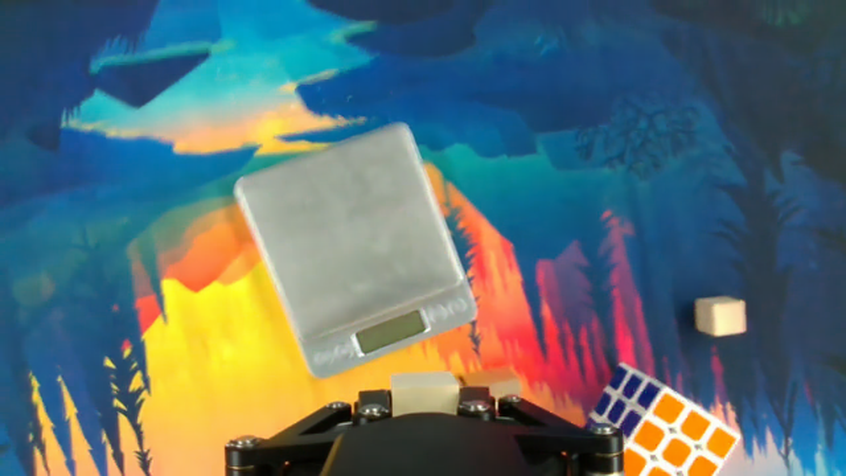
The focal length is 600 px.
Question: Please state which is smaller in reality, the silver scale seen at (341, 209) or the small pale wooden block seen at (721, 311). Return JSON.
Answer: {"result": "small pale wooden block"}

Question: Is the bigger cube seen at (680, 440) positioned on the right or on the left of the silver scale seen at (341, 209), as seen in the image? Return JSON.
Answer: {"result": "right"}

Question: To bring the bigger cube seen at (680, 440) over to the silver scale seen at (341, 209), does the robot need to move it down or up in the image? Return JSON.
Answer: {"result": "up"}

Question: In terms of the image's left and right, which way does the silver scale seen at (341, 209) go to reach the small pale wooden block seen at (721, 311)? Return JSON.
Answer: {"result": "right"}

Question: which way does the silver scale seen at (341, 209) move in the image to get to the small pale wooden block seen at (721, 311), up or down? Return JSON.
Answer: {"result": "down"}

